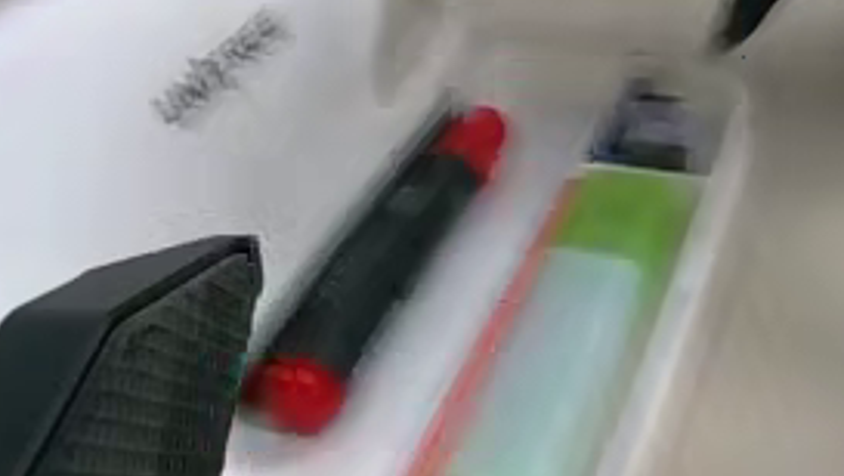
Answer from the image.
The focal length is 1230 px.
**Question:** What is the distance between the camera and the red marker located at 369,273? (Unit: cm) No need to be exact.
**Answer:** Roughly 27 cm.

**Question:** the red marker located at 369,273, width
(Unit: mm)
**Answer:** About 20 mm.

